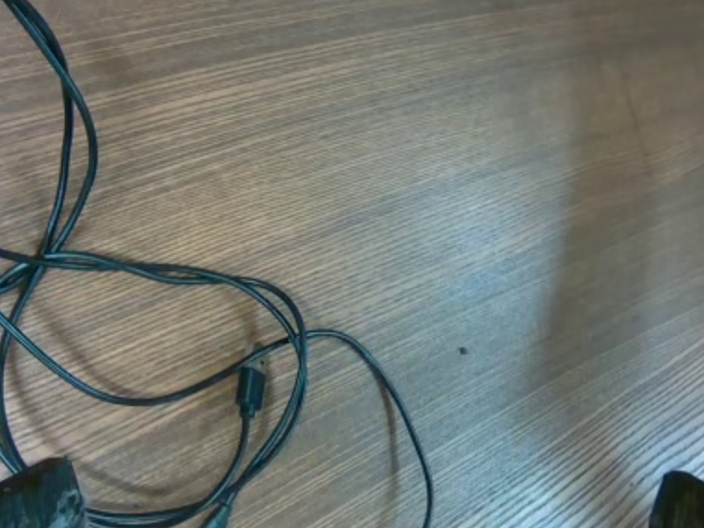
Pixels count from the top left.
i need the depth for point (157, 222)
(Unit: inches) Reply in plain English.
Relative to the camera, point (157, 222) sits at a depth of 11.3 inches.
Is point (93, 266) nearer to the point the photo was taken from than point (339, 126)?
Yes
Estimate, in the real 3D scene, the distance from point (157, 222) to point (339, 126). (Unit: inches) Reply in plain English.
A straight line from point (157, 222) to point (339, 126) would be 4.4 inches long.
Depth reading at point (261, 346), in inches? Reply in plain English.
Point (261, 346) appears at a camera distance of 11.8 inches.
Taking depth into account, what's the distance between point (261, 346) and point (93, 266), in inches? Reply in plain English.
The distance from point (261, 346) to point (93, 266) is 3.4 inches.
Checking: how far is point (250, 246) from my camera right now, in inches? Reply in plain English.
The z-distance from the camera to point (250, 246) is 11.9 inches.
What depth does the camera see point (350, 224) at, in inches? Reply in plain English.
Along the camera's viewing axis, point (350, 224) is 12.9 inches out.
